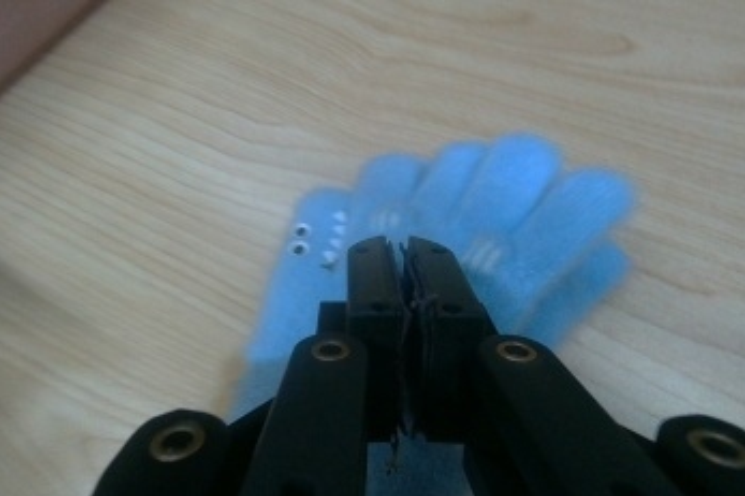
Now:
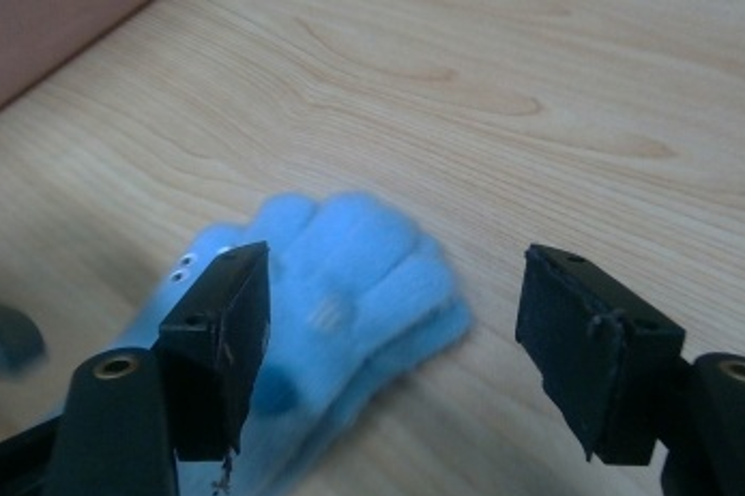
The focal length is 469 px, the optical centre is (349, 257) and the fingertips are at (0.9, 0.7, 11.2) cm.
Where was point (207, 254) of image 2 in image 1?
[321, 222]
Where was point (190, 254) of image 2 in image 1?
[300, 224]
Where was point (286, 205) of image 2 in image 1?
[391, 166]
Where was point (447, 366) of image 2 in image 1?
[615, 315]
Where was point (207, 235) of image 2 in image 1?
[310, 204]
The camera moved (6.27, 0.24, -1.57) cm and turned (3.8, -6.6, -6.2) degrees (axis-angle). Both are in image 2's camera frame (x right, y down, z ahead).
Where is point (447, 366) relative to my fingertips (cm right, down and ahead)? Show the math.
Same point in image 1: (615, 315)
Lens distortion: small
With the camera's turn undone = (615, 315) rotated by (-3.8, 6.6, 6.2) degrees = (685, 387)
Parallax in x = 685 − 447 = 238 px
Pixels from centre = 685 − 349 = 336 px
Depth = (focal length × move right − pixels from centre × move ahead) ÷ parallax = (469 × 6.27 − 336 × (-1.57)) ÷ 238 = (2940.63 − (-527.52)) ÷ 238 = 3468.15 ÷ 238 = 14.6 cm
Right of the camera = (x − centre x) × depth ÷ focal length = (447 − 349) × 14.6 ÷ 469 = 3.1 cm
Down from the camera = (y − centre y) × depth ÷ focal length = (366 − 257) × 14.6 ÷ 469 = 3.4 cm
Offset = (right, down, depth) − fingertips = (3.1, 3.4, 14.6) − (0.9, 0.7, 11.2) = (2.2, 2.7, 3.4) cm
Between the fingers? no
